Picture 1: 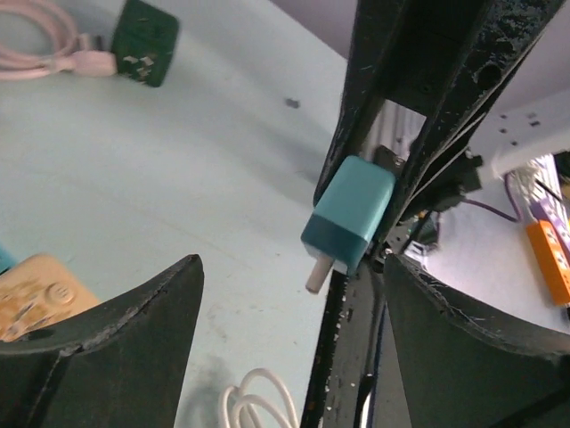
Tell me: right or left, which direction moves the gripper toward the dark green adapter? left
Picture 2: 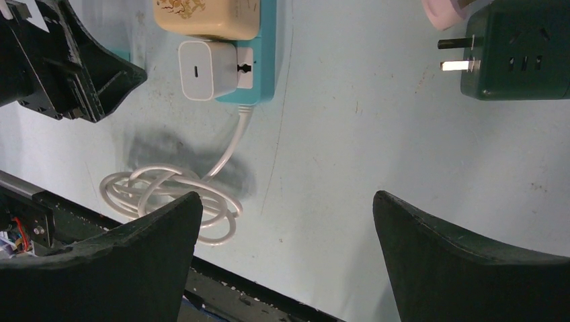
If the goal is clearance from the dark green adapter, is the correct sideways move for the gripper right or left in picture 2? left
